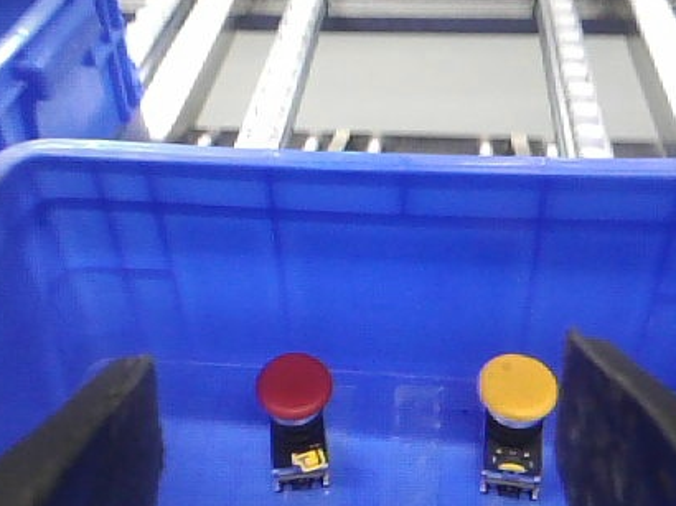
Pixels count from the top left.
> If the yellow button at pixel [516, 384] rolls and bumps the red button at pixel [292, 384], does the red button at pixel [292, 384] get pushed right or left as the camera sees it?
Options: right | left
left
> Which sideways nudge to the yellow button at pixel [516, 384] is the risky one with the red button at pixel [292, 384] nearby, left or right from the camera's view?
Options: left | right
left
